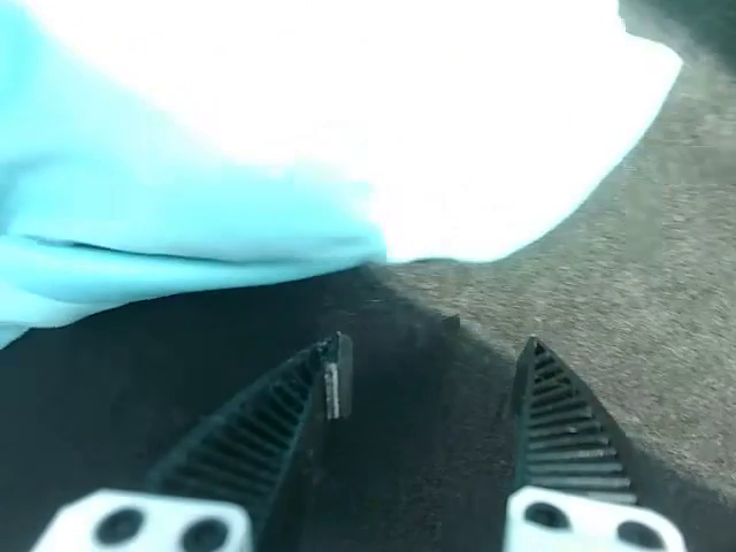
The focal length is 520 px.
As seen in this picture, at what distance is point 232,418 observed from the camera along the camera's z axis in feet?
0.328

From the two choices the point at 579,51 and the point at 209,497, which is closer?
the point at 209,497

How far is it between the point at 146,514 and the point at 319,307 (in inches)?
4.00

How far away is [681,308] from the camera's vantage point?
17.1cm

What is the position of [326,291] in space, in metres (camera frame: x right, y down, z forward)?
(-0.018, 0.005, 0.170)

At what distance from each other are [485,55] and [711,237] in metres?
0.090

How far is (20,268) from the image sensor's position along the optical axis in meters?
0.147

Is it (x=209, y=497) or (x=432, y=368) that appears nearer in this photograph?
(x=209, y=497)

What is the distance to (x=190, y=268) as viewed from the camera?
5.93 inches

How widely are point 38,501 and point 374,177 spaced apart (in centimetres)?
18.3

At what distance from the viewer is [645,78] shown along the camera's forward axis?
14.7 centimetres

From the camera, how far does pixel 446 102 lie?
14.9 cm

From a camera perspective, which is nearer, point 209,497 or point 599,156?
point 209,497

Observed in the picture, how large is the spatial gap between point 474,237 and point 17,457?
18.8 centimetres

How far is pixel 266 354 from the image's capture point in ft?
0.584

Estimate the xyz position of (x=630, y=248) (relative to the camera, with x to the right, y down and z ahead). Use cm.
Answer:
(7.8, -0.9, 16.4)

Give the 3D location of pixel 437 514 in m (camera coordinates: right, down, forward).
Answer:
(0.022, 0.093, 0.203)

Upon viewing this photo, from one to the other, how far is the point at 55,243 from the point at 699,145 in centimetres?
19.0

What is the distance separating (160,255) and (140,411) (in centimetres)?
6.9

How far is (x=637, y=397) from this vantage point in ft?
0.599

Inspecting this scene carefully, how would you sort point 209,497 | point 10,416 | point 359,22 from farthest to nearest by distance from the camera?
point 10,416 → point 359,22 → point 209,497

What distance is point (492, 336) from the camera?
0.574ft

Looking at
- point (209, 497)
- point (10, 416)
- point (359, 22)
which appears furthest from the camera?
point (10, 416)
